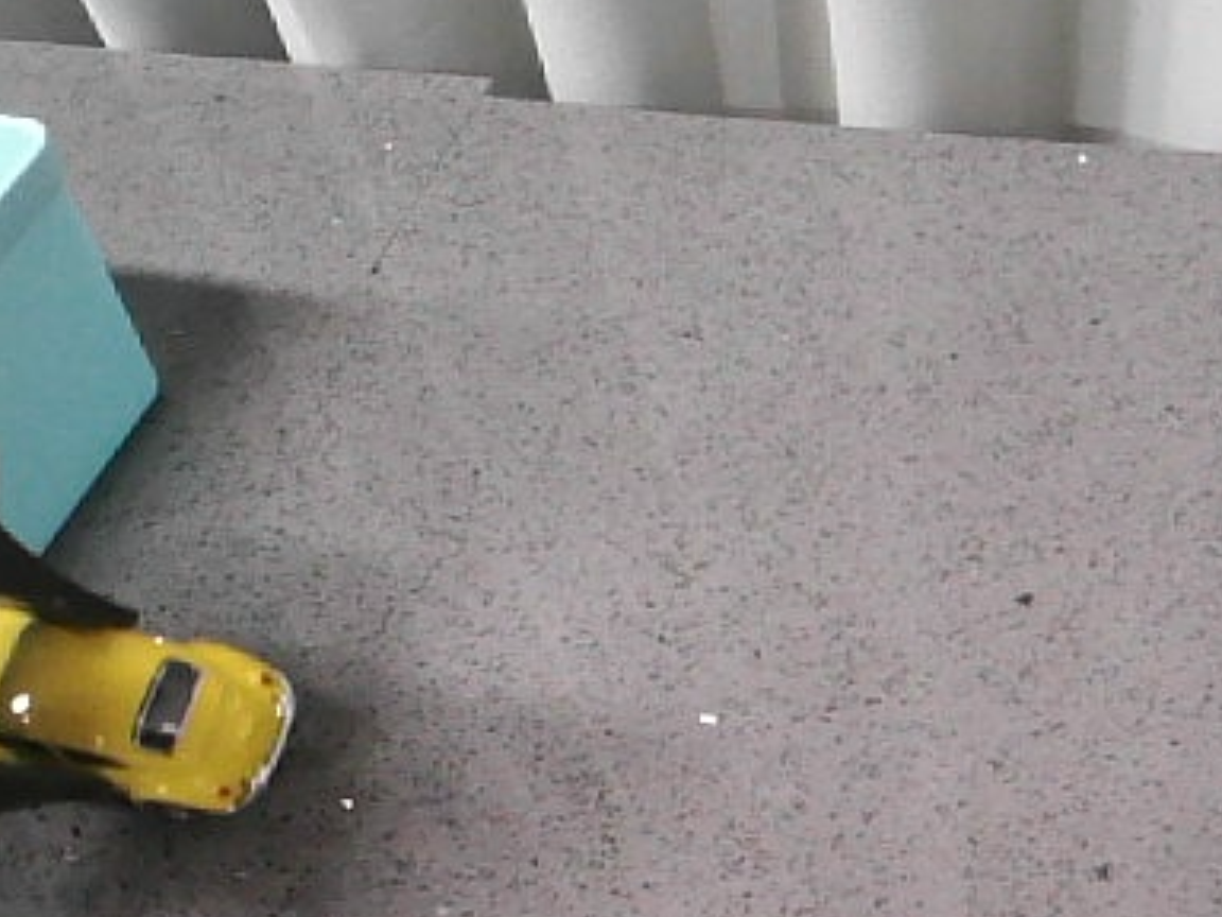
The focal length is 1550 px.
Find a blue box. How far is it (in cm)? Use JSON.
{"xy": [1, 240], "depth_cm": 46.0}
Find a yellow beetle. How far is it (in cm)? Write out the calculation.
Location: (163, 717)
Endpoints: (100, 774), (129, 631)
Span in the image = sqrt((129 - 100)^2 + (774 - 631)^2) = 146 px
True span ≈ 3.8 cm
Depth = focal length * true span / span in the image = 1550 * 3.8 / 146 = 40.3 cm
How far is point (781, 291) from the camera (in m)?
0.554
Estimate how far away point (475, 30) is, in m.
0.662
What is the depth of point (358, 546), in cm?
50.4
